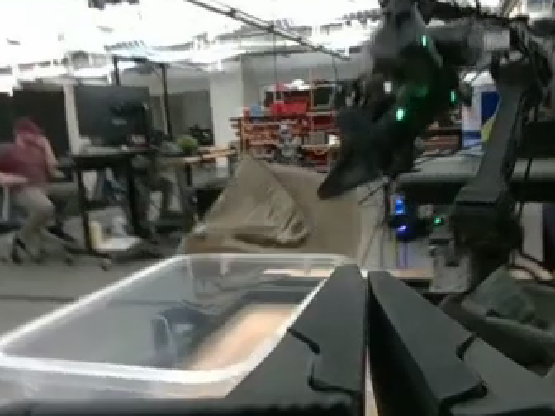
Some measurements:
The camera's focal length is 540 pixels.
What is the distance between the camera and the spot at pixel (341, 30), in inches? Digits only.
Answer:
198.0
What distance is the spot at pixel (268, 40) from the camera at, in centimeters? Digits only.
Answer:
530.0
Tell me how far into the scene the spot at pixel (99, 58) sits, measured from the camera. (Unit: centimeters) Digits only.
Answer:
535.2
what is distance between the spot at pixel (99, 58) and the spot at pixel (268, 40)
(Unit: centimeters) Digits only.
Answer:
165.6
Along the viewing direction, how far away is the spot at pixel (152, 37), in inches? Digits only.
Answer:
211.1
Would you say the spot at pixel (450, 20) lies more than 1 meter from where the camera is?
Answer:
No.
